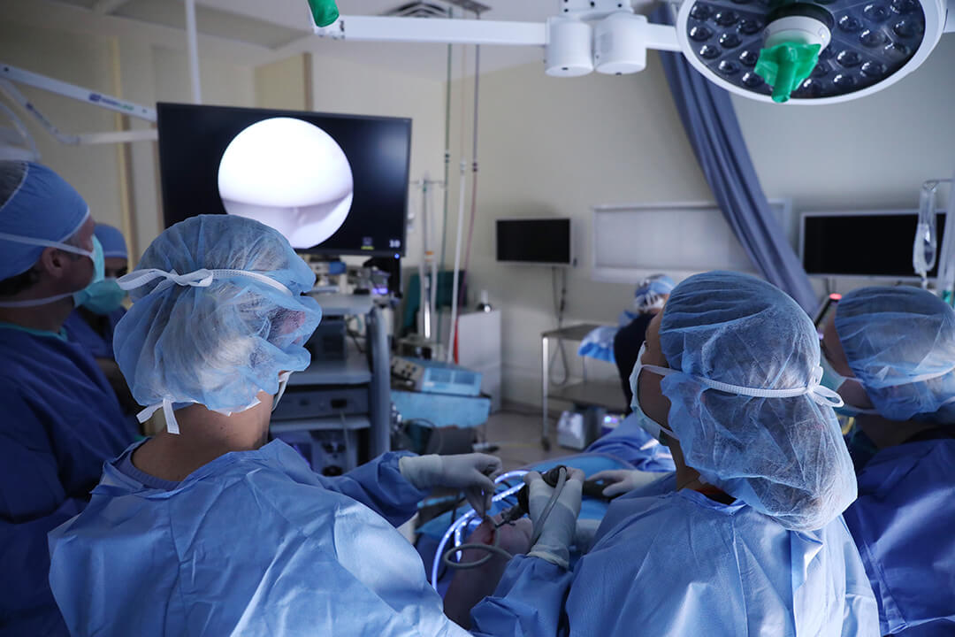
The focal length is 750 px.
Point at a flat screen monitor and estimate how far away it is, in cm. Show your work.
Location: (290, 174)
Endpoints: (160, 149), (407, 195)
Size in pixels = √((407 − 160)² + (195 − 149)²) = 251 px
Physical size ≈ 57.2 cm
Distance = focal length × physical size ÷ size in pixels = 750 × 57.2 ÷ 251 = 170.9 cm
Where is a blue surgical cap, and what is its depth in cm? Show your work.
Location: (750, 427)
Endpoints: (696, 276), (814, 528)
Size in pixels = √((814 − 696)² + (528 − 276)²) = 278 px
Physical size ≈ 34.8 cm
Distance = focal length × physical size ÷ size in pixels = 750 × 34.8 ÷ 278 = 93.9 cm
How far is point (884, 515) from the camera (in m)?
1.140
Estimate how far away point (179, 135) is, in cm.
160.4
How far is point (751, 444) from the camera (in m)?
0.922
